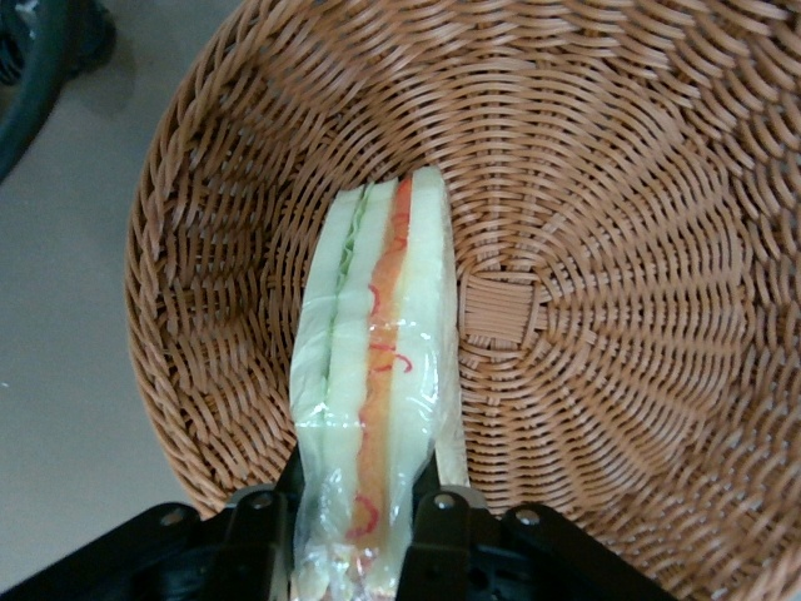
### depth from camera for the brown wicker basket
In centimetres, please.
Approx. 20.1cm

